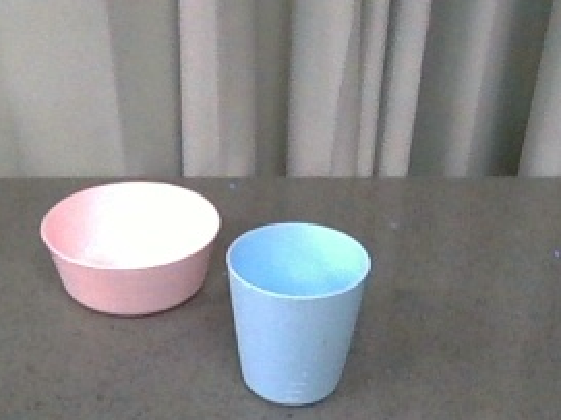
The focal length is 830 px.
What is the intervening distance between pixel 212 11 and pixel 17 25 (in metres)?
0.16

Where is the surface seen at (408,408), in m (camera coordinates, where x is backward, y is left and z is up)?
(-0.462, -0.072, -0.112)

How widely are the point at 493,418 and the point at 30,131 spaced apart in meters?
0.47

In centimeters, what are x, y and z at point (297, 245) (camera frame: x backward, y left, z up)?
(-48.2, -0.9, -2.1)

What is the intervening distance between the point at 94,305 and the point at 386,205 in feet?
0.90

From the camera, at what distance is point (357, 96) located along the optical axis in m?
0.70

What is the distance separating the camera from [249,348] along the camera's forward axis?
0.45 meters

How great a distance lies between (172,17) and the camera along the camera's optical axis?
67.9 centimetres

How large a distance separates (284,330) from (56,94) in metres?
0.37

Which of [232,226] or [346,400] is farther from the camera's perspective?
[232,226]

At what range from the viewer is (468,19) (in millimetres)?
696

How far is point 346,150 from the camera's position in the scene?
73.1cm

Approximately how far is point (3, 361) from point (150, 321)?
9.7cm

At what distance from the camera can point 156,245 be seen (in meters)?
0.61

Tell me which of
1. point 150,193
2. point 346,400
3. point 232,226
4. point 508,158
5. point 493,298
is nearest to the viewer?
point 346,400

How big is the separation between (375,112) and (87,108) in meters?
0.24

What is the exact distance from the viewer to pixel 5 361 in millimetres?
486

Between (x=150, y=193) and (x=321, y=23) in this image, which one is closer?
(x=150, y=193)

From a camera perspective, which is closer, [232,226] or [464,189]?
[232,226]

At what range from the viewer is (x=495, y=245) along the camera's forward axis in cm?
64.2

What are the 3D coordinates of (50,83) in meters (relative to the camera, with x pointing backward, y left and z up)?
(-0.696, 0.194, 0.106)

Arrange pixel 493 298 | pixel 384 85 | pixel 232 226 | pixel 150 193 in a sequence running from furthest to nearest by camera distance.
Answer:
1. pixel 384 85
2. pixel 232 226
3. pixel 150 193
4. pixel 493 298

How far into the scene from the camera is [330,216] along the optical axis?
67.7cm
